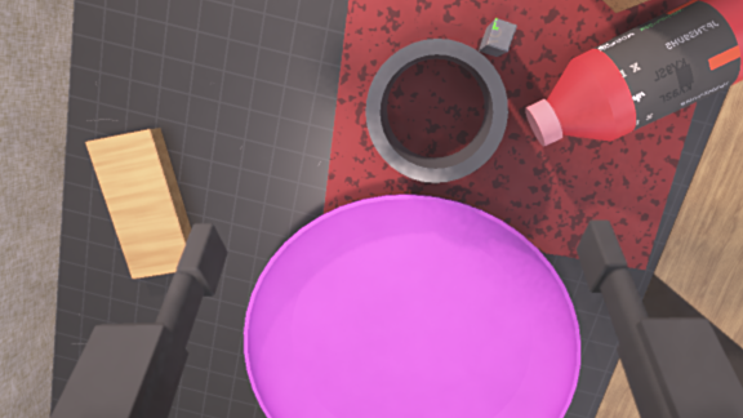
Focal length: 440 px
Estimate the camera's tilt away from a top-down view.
18°
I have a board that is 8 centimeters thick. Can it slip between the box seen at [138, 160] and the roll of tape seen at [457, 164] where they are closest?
yep
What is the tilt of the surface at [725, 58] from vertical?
77°
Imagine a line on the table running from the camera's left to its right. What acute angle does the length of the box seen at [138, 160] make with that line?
78°
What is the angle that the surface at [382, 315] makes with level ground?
0°
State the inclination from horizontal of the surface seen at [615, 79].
20°
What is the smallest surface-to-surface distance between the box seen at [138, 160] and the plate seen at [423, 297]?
6 centimeters
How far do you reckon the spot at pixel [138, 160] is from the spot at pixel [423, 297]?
26 centimeters
